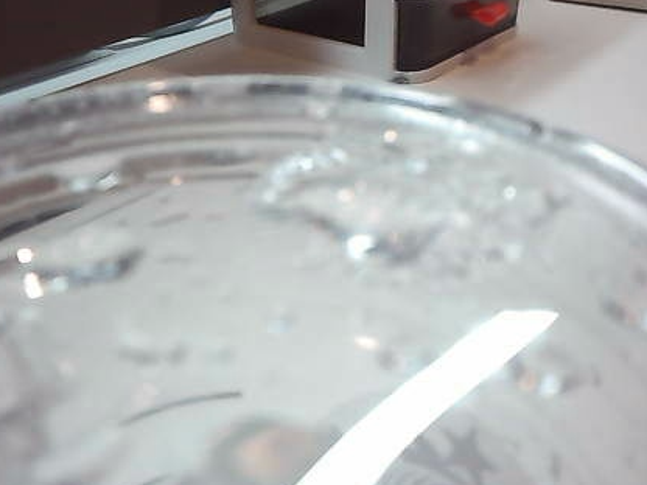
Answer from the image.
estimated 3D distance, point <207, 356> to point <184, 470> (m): 0.047
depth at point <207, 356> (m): 0.231
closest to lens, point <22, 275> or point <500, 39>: point <22, 275>
